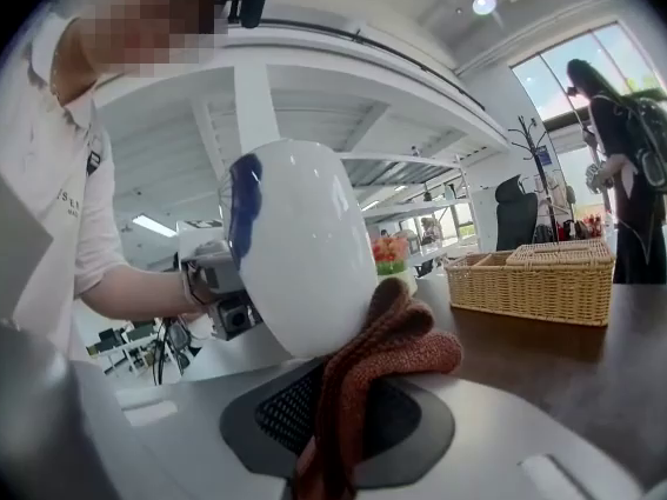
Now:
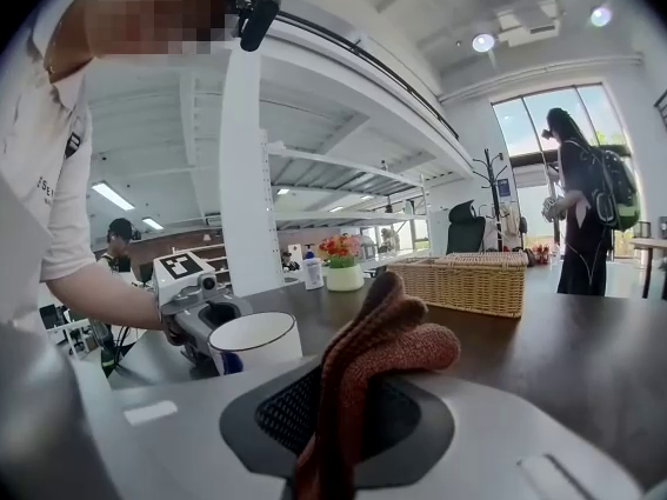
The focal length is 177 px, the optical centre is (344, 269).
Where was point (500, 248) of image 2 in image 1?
[554, 226]
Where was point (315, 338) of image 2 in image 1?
hidden
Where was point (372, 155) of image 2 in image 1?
[400, 143]
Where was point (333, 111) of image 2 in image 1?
[350, 106]
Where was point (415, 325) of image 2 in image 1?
on the gripper
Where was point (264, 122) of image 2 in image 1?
[283, 131]
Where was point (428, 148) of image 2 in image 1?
[457, 126]
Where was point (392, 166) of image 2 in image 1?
[422, 151]
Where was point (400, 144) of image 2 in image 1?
[427, 126]
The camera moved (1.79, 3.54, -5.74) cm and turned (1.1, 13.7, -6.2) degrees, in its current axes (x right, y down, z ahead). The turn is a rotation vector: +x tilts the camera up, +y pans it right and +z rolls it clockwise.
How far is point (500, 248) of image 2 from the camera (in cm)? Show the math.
Match in image 1: (554, 226)
Lens distortion: too large to triangulate
Depth ≈ 166.9 cm
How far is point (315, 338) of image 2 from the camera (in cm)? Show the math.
Match in image 1: hidden, so can't triangulate
Depth ≈ 30.6 cm
